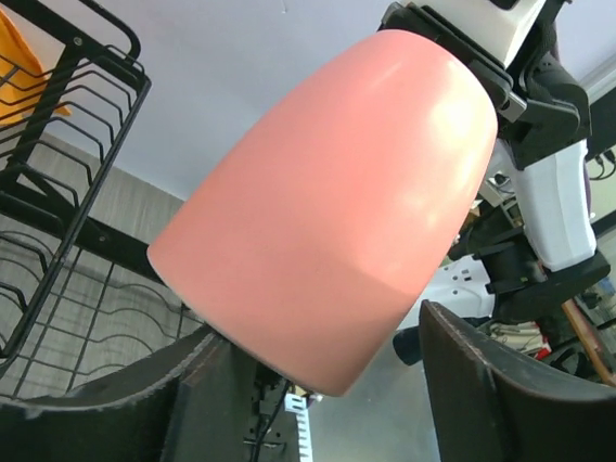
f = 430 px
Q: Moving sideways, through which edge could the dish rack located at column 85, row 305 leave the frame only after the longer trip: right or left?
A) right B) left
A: A) right
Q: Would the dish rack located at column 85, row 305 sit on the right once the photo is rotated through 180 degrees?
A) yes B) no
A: A) yes
